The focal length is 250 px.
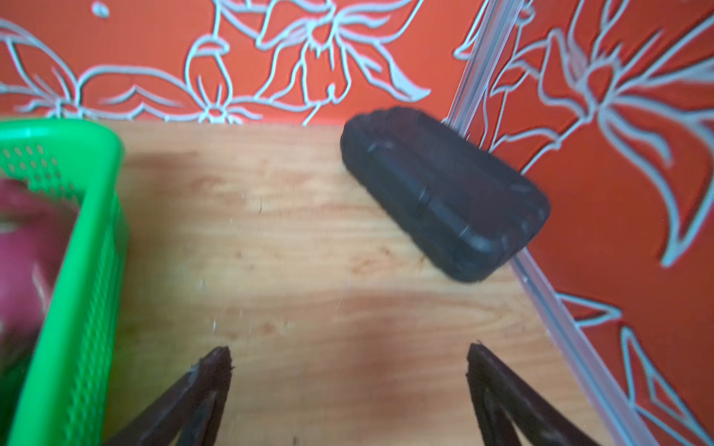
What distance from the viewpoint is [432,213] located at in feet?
0.82

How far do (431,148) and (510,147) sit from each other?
0.586 feet

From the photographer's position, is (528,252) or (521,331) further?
(528,252)

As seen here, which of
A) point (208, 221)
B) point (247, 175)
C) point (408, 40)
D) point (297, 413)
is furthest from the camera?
point (408, 40)

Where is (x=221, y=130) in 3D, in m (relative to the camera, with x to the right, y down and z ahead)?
(-0.217, -0.138, 0.425)

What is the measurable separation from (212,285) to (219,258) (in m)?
0.03

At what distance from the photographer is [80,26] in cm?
36.2

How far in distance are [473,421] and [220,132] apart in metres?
0.48

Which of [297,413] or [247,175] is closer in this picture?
[297,413]

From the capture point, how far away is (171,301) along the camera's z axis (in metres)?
0.23

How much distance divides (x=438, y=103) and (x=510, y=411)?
517 millimetres

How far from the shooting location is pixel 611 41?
0.26m

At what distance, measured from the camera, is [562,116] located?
316 millimetres

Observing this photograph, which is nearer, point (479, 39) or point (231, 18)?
point (231, 18)

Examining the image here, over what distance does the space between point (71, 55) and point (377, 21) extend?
0.48 metres

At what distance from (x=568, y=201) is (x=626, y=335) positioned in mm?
143

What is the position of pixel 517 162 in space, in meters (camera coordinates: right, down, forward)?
(0.260, -0.079, 0.388)

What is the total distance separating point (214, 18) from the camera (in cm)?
37.3

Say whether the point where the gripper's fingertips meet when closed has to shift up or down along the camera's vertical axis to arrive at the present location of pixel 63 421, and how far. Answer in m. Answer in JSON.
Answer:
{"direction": "down", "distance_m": 0.027}

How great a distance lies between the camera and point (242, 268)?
0.26 meters

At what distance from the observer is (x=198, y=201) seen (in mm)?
314

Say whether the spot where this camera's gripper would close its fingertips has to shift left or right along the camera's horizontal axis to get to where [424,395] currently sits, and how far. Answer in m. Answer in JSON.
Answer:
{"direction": "right", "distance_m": 0.059}

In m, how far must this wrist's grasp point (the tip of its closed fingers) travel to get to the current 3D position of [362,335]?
0.14

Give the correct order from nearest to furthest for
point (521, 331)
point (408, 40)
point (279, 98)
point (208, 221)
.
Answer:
1. point (521, 331)
2. point (208, 221)
3. point (408, 40)
4. point (279, 98)

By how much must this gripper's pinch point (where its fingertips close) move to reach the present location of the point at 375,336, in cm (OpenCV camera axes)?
(2.2, 5.0, 13.1)

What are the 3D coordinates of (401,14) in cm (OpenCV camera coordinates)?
(8.2, -29.7, 39.1)

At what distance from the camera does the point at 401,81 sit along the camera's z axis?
1.506 ft
